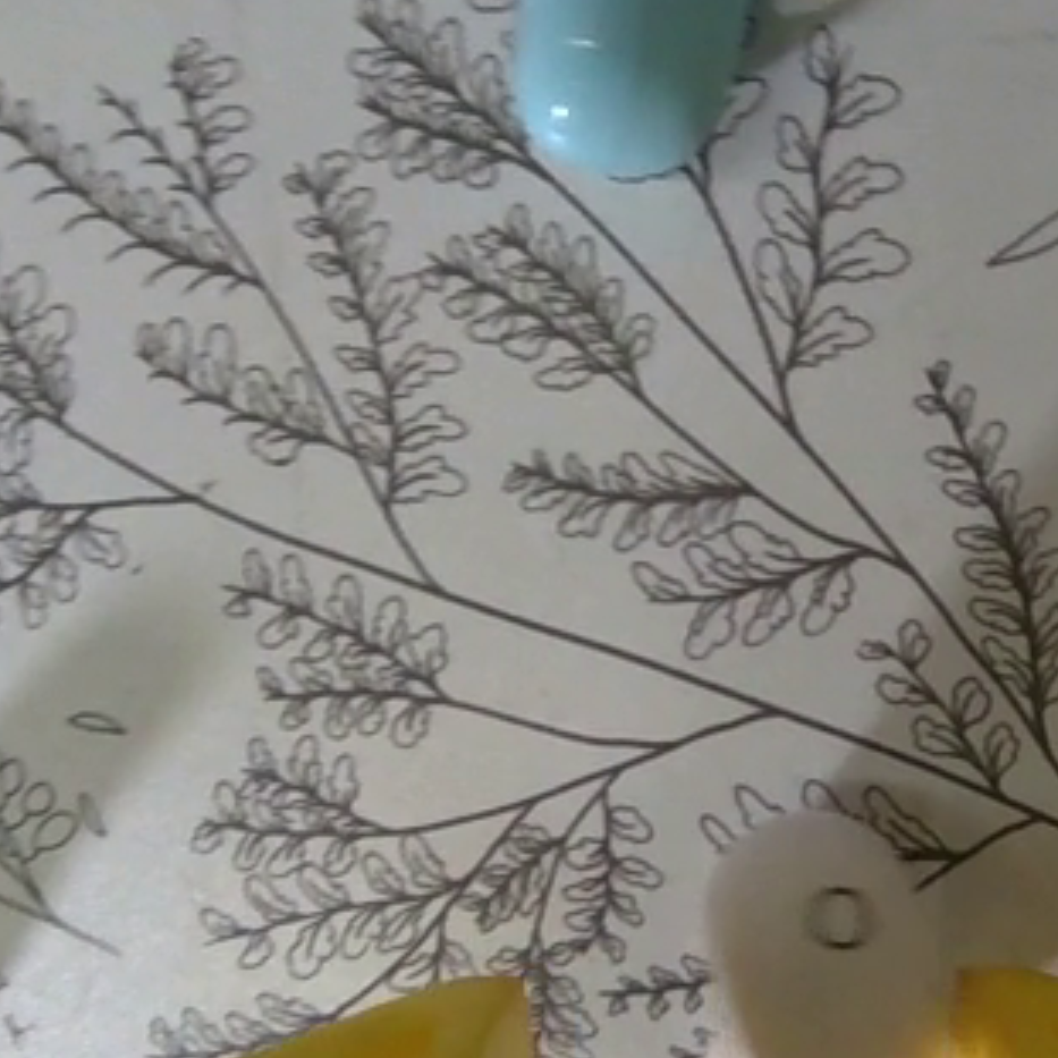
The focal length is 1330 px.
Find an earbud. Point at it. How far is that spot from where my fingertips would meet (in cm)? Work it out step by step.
Where the fingertips would meet: at (744, 1039), depth ≈ 9.3 cm
Earbud: at (828, 957), depth ≈ 9.0 cm
Forward = object depth − fingertip depth = 9.0 − 9.3 = -0.3 cm
Right of the fingertips ≈ 0.6 cm
Down from the fingertips ≈ -0.7 cm
Total distance = √(forward² + right² + down²) = √((-0.3)² + 0.6² + (-0.7)²) = 1.0 cm
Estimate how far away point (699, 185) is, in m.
0.093
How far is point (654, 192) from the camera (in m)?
0.093
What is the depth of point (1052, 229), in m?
0.089
